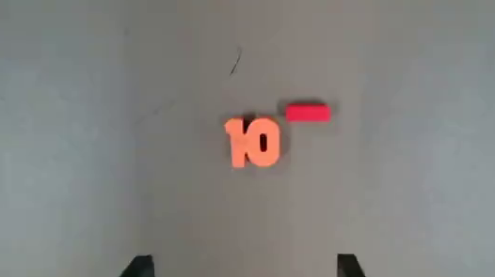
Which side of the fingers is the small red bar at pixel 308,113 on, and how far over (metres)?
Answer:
right 0.037 metres
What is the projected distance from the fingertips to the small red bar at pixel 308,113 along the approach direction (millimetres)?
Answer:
~115 millimetres
